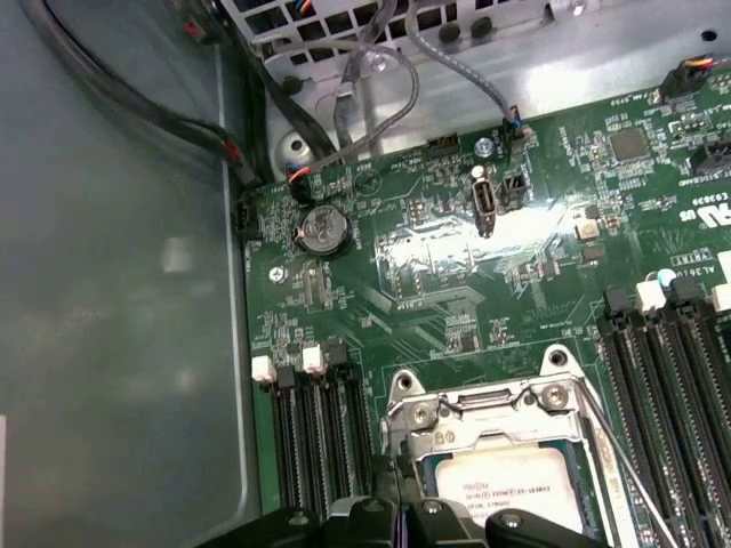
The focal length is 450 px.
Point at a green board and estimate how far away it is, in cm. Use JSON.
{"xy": [435, 299], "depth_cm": 17.5}
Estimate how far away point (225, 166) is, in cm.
20.3
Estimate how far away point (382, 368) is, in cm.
17.4
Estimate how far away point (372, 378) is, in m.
0.174
